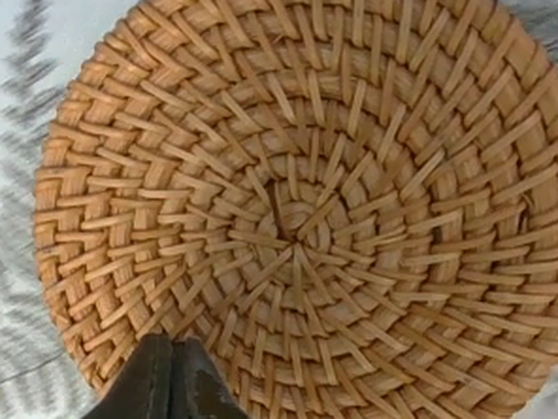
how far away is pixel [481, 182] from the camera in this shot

5.4 inches.

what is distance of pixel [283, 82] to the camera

It's roughly 5.6 inches from the lens.

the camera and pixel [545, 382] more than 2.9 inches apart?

Yes

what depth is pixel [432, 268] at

About 5.6 inches from the camera.

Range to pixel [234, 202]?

About 5.8 inches.

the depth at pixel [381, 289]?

Looks like 5.7 inches.

